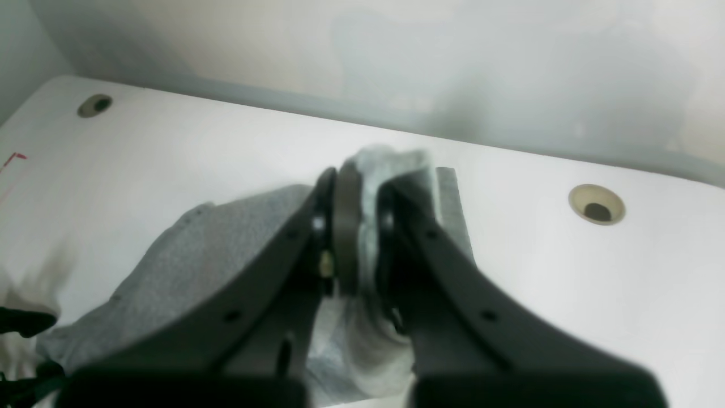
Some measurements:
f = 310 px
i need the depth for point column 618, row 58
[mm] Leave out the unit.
416
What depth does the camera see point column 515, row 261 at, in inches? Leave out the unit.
15.6
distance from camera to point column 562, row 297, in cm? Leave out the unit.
37.0
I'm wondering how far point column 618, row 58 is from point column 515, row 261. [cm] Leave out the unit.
31.1
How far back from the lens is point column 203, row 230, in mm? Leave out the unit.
440
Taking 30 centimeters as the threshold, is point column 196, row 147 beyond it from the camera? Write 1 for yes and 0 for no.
1
